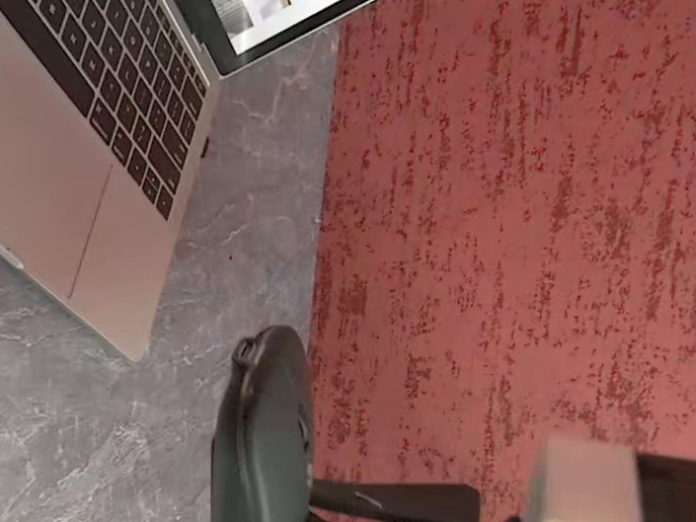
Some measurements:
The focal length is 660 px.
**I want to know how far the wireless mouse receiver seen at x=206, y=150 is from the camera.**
About 50.0 centimetres

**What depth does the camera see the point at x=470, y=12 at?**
About 79.7 centimetres

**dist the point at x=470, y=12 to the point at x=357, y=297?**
About 28.7 centimetres

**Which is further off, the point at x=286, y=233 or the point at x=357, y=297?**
The point at x=357, y=297

